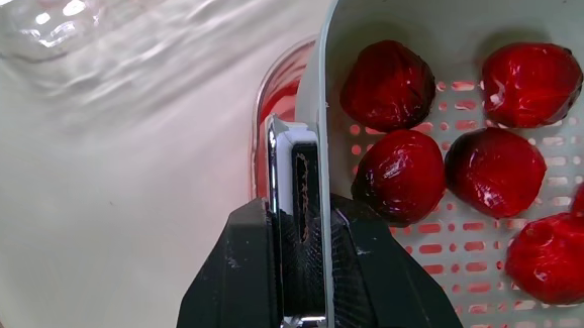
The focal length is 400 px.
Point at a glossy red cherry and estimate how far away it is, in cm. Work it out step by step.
Pixel: (389, 88)
Opposite edges: (353, 69), (430, 108)
Size in the image = sqrt((430 - 353)^2 + (108 - 69)^2) = 86 px
True size: about 2.9 cm
Distance from the camera = focal length * true size / size in the image = 400 * 2.9 / 86 = 13.5 cm
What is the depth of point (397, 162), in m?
0.120
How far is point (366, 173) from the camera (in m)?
0.126
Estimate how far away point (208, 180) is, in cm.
21.8
